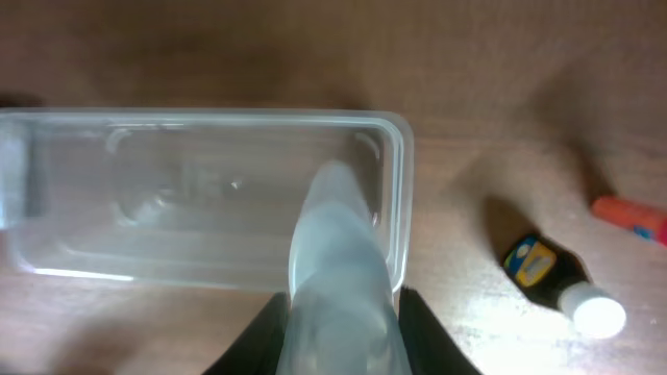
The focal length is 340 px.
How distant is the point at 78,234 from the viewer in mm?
376

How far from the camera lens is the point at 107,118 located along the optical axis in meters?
0.35

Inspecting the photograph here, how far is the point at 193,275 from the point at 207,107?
0.18 metres

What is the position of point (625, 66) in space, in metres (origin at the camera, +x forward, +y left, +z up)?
(0.295, -0.260, 0.106)

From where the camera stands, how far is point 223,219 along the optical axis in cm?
35.6

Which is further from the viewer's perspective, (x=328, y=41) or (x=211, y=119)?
(x=211, y=119)

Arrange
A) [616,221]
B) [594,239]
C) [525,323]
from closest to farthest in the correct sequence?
[616,221], [594,239], [525,323]

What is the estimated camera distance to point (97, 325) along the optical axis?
39.7cm

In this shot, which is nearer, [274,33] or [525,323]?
[274,33]

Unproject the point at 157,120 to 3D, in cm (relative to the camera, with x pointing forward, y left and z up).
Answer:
(34.4, 17.7, 6.8)

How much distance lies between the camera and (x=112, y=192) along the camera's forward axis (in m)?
0.36

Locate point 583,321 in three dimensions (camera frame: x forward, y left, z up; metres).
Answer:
(0.226, -0.171, -0.091)

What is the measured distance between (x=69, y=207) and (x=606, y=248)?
1.834ft

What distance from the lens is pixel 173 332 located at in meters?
0.39

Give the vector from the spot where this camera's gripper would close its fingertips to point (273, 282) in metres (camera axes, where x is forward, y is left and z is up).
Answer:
(0.268, 0.061, -0.069)

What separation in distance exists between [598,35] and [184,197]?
0.42 m

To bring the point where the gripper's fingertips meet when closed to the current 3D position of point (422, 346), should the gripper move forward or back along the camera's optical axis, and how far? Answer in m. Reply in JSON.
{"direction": "back", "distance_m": 0.027}

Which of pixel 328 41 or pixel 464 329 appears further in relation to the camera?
pixel 464 329

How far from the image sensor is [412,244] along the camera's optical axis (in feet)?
1.12

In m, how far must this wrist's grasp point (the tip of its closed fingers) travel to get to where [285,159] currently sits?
0.26

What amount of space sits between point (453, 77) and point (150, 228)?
0.35 m

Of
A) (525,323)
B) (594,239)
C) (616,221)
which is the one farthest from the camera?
(525,323)

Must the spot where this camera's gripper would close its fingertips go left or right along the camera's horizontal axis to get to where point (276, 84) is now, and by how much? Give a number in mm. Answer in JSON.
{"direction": "left", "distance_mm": 52}

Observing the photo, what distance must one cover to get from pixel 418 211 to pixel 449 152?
65mm

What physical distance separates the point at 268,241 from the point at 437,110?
21.3cm

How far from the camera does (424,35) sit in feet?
1.01

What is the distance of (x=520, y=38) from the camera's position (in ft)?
0.98
